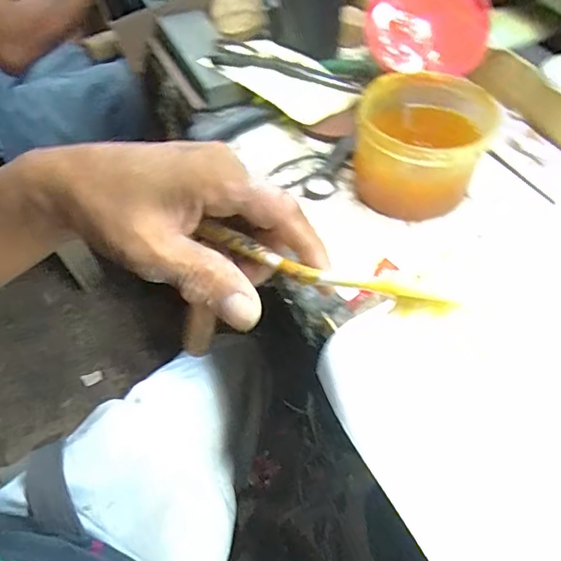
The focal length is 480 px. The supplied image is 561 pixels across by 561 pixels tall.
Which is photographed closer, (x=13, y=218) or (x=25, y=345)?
(x=13, y=218)

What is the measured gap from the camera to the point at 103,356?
4.169 feet

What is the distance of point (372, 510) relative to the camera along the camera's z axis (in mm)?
926

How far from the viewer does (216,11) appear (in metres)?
0.618

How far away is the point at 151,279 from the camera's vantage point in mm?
236

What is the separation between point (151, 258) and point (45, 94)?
89.8 centimetres

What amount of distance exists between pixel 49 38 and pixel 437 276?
83.1cm

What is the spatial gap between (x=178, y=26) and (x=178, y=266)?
1.829ft

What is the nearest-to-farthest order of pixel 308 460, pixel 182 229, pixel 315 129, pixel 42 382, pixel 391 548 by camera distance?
pixel 182 229, pixel 315 129, pixel 391 548, pixel 308 460, pixel 42 382

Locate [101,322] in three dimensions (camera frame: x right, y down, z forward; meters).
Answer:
(-0.482, 0.112, 1.287)

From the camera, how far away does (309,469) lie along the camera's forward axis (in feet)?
3.215

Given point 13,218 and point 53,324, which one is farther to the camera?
point 53,324

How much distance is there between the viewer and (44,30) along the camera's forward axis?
0.842 meters

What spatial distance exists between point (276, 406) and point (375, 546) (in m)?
0.320

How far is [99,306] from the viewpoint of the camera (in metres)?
1.293

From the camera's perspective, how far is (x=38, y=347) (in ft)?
4.085

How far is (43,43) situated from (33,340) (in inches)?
28.87

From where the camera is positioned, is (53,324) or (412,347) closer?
(412,347)

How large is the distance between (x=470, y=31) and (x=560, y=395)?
0.350 m

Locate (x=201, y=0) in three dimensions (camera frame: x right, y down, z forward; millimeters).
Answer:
(-106, -376, 641)

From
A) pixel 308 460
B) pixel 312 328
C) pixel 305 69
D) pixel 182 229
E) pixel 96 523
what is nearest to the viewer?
pixel 182 229

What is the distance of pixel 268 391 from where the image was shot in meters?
1.018

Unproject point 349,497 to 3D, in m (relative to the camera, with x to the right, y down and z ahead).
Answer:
(0.137, 0.431, 0.946)
